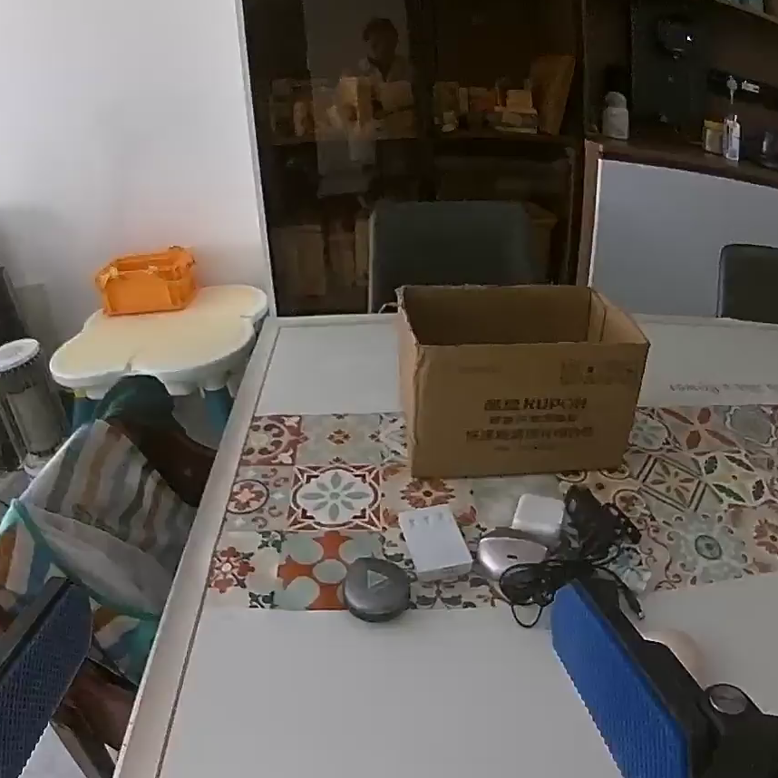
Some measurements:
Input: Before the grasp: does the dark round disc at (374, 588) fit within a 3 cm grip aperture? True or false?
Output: false
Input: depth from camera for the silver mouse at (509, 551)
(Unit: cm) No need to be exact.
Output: 43
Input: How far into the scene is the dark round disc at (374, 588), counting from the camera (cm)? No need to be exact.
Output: 41
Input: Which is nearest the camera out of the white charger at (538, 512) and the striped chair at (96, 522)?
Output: white charger
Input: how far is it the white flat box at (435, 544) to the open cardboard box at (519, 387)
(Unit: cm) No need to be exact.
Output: 16
